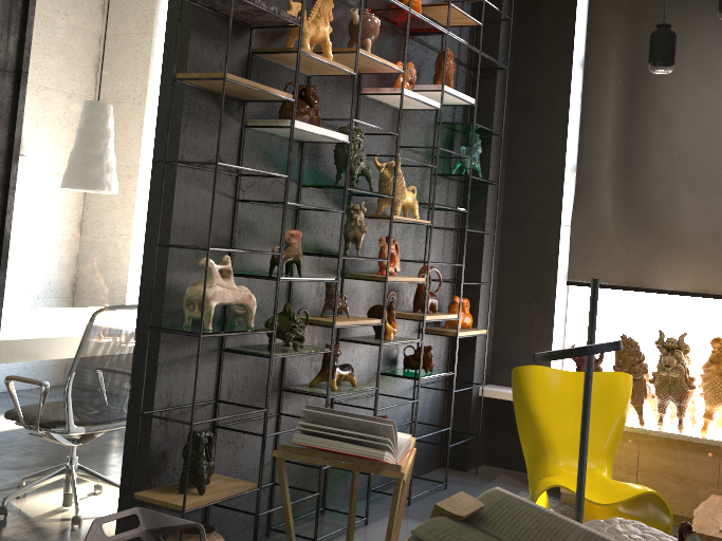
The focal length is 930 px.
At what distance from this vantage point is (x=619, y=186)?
6184mm

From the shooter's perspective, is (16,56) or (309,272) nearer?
(16,56)

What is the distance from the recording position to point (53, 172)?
3.41 metres

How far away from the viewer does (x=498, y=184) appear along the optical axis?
6.23 m

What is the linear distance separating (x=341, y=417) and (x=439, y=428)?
257 cm

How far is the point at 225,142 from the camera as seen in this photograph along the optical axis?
13.5 feet

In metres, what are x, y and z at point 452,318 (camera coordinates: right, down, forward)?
(0.57, 0.29, 5.77)

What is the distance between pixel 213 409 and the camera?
4231 millimetres

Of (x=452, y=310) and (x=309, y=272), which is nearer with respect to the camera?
(x=309, y=272)

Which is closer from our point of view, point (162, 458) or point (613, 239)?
point (162, 458)

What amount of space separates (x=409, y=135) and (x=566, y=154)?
4.36 feet

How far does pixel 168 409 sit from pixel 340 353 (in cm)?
104

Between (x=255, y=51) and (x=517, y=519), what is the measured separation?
2.92 meters

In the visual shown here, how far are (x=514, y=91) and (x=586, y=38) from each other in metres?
0.62

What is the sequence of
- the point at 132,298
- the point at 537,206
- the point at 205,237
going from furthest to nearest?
the point at 537,206
the point at 205,237
the point at 132,298

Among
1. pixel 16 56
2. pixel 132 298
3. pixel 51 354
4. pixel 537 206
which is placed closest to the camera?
pixel 16 56

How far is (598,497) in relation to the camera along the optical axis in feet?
14.6

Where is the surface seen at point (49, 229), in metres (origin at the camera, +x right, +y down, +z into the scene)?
(-1.12, -0.15, 3.42)

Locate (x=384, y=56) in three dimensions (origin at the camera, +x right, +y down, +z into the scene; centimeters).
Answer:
(13, -123, 529)

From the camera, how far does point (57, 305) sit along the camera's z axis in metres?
3.49

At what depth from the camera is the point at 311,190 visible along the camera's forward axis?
4.75 metres

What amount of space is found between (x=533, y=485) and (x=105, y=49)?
9.91 ft

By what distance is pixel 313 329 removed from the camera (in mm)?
4891
